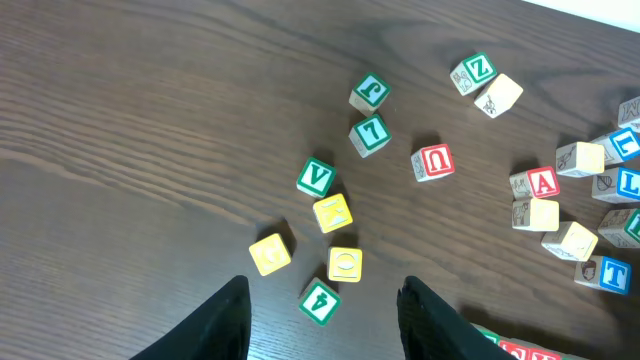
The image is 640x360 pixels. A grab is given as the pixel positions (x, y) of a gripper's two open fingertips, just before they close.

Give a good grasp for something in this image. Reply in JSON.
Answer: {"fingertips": [[297, 281], [340, 315]]}

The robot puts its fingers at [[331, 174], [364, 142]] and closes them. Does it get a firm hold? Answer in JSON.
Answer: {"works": false, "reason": "finger_hits_object"}

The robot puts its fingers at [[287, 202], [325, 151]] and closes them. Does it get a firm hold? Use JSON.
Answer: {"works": true}

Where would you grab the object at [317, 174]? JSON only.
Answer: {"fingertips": [[279, 194], [352, 175]]}

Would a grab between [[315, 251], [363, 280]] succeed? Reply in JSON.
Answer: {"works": true}

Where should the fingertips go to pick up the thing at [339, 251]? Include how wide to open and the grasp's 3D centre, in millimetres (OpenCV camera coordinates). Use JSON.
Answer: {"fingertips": [[303, 251], [379, 272]], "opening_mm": 79, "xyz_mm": [19, 81, 324]}

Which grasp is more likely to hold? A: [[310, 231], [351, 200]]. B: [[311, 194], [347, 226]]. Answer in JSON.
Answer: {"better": "A", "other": "blocked"}

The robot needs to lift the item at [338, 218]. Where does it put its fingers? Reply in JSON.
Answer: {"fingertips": [[306, 224], [354, 205]]}

